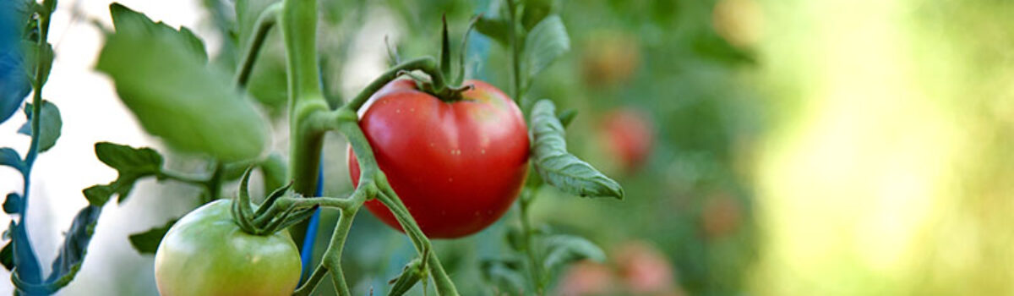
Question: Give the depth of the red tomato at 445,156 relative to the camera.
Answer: 61.2cm

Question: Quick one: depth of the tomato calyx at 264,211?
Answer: 51.5cm

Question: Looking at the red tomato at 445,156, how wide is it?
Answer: 7.5cm

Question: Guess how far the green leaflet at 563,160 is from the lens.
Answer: 58.9cm

